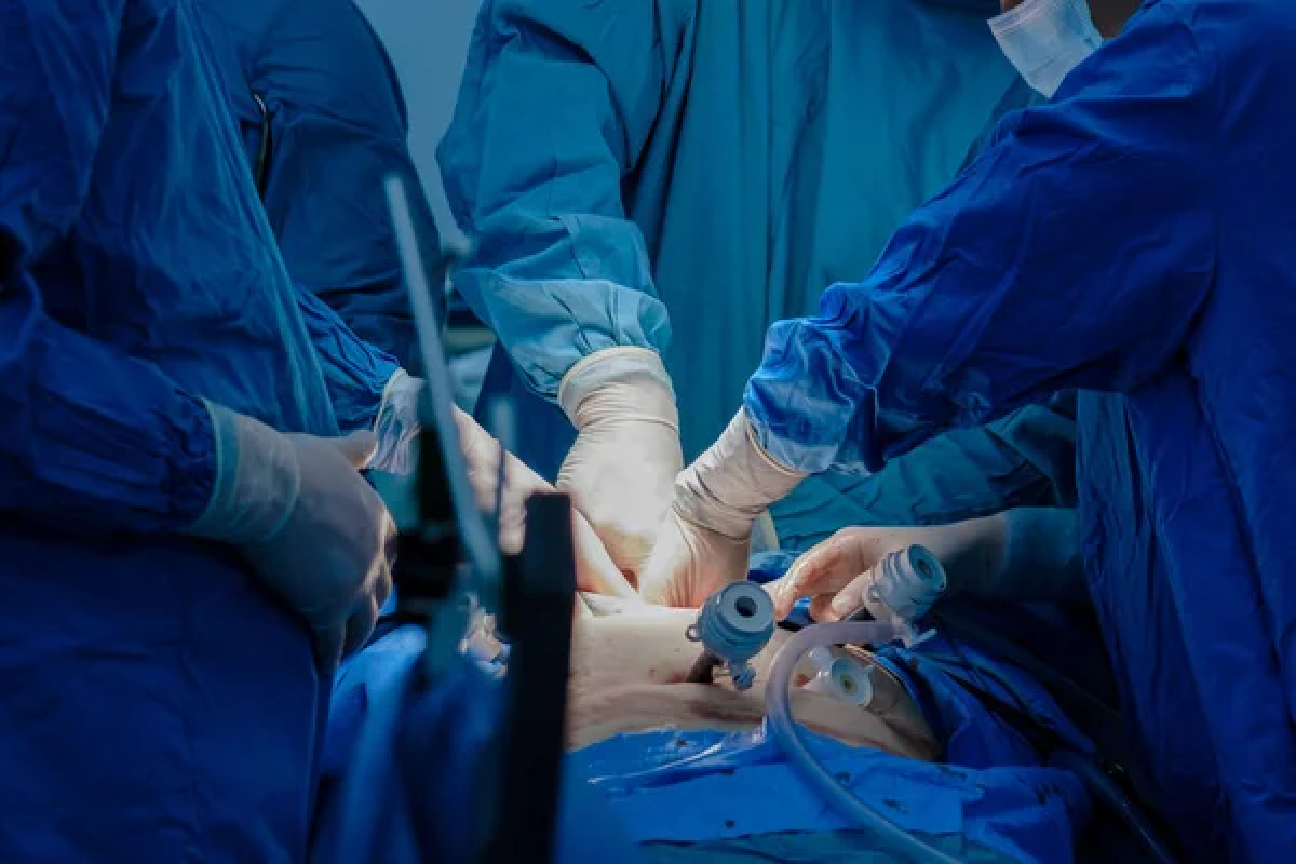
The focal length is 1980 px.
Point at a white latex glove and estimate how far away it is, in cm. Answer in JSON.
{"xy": [960, 551], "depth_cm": 149.5}
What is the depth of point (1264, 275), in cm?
113.1
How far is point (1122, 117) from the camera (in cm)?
115.1
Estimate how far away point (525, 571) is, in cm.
100.5
